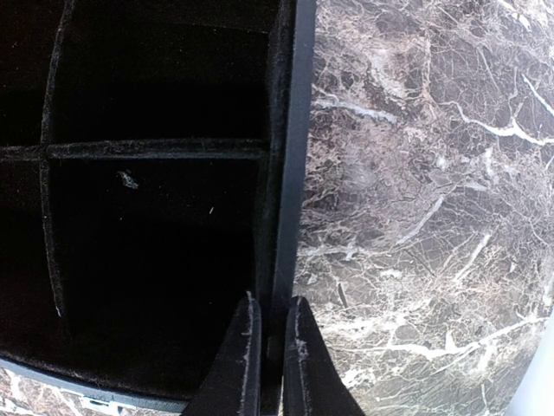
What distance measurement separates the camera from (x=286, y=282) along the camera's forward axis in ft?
0.258

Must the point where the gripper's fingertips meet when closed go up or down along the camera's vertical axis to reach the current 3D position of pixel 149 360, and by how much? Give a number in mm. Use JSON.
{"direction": "down", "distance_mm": 29}

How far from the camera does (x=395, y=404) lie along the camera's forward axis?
0.177m

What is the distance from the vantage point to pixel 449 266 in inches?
6.49

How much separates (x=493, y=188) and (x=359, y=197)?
4.11 inches

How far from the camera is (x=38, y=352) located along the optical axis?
86 mm

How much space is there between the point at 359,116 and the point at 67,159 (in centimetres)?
14.0

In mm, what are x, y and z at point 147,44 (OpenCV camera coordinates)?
(-66, -89, 135)

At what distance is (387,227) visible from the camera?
0.157m

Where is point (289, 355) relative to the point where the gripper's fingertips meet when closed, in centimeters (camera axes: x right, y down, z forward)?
(0.3, 0.0, -2.4)

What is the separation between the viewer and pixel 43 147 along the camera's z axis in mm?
86

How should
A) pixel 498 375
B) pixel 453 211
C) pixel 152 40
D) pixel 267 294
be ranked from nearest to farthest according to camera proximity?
pixel 267 294
pixel 152 40
pixel 453 211
pixel 498 375

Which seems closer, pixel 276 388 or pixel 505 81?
pixel 276 388

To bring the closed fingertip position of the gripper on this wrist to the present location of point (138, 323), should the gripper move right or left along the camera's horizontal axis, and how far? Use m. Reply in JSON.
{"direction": "left", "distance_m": 0.058}

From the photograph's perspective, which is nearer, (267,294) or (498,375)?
(267,294)

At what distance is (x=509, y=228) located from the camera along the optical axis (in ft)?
0.546

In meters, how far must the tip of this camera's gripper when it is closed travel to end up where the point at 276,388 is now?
0.026

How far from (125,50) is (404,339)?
0.789 ft

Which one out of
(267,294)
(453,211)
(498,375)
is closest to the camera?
(267,294)

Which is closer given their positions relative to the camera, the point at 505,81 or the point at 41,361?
the point at 41,361

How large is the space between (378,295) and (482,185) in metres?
0.100

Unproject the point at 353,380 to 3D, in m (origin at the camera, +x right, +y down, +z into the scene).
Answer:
(0.057, 0.115, 0.170)

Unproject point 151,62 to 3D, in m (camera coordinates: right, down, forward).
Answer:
(-0.063, -0.079, 0.138)

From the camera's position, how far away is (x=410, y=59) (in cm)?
14.6

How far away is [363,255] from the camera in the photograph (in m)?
0.158

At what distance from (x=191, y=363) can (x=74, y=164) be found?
0.303ft

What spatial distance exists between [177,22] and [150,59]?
2.6 centimetres
